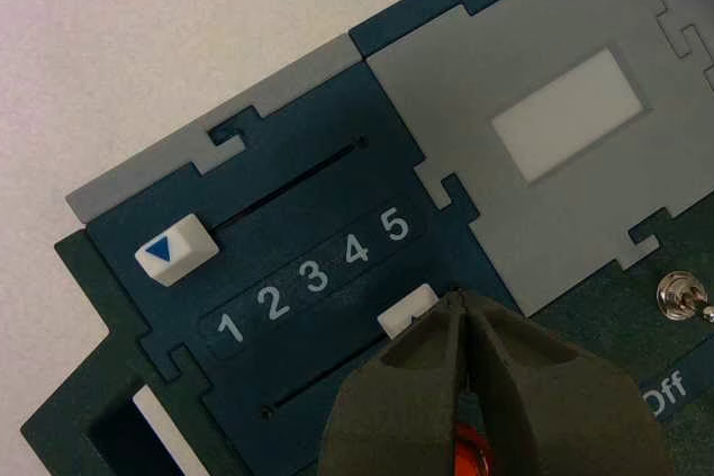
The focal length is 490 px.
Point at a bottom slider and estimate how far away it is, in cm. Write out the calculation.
Location: (407, 307)
Edges: (382, 329), (433, 291)
Size in pixels = sqrt((433 - 382)^2 + (329 - 291)^2) = 64 px
Physical size ≈ 1.9 cm
Distance = focal length * physical size / size in pixels = 490 * 1.9 / 64 = 14.5 cm
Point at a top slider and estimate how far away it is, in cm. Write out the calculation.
Location: (175, 250)
Edges: (162, 232), (190, 272)
Size in pixels = sqrt((190 - 162)^2 + (272 - 232)^2) = 49 px
Physical size ≈ 1.4 cm
Distance = focal length * physical size / size in pixels = 490 * 1.4 / 49 = 14.0 cm
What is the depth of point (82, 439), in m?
0.143
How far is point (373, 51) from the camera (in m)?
0.153
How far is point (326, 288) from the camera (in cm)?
15.1
